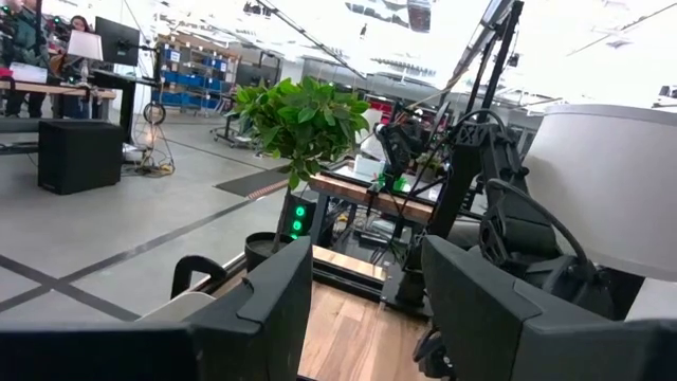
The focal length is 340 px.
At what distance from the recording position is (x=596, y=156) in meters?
0.461

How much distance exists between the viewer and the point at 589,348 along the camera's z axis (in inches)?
1.75

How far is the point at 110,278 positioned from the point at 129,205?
1.258 metres

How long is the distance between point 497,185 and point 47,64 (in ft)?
13.854

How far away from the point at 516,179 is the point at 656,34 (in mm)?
5165

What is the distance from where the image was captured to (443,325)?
0.294ft

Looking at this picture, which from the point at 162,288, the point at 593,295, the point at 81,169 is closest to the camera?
the point at 593,295

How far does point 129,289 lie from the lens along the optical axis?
2.020 m

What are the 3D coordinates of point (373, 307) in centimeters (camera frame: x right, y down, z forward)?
(7.2, 24.8, 74.4)

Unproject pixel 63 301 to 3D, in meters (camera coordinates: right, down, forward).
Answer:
(-1.473, 0.573, 1.802)

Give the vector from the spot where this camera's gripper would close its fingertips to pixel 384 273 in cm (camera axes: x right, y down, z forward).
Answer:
(10.3, 18.7, 77.4)

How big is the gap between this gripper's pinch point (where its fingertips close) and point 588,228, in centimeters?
47.4

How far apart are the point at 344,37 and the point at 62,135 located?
3920mm

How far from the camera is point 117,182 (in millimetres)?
3598

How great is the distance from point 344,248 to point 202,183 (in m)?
2.231

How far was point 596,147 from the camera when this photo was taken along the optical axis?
462 millimetres

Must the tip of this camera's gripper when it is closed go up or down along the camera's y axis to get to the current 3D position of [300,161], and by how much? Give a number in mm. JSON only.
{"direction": "up", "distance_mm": 77}

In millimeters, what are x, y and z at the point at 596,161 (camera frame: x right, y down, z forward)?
(347, -43, 460)

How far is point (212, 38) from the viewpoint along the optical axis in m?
5.681

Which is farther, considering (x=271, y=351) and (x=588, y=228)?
(x=588, y=228)

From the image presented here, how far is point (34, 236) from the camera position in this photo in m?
2.314

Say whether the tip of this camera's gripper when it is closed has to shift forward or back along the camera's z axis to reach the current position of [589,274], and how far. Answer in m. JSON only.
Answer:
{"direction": "forward", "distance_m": 0.242}

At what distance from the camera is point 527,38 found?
4605 millimetres

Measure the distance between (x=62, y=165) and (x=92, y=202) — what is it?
15.49 inches

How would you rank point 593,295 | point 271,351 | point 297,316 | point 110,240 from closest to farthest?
point 271,351 < point 297,316 < point 593,295 < point 110,240

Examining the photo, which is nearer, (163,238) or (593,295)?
(593,295)

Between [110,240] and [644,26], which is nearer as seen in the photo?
[110,240]
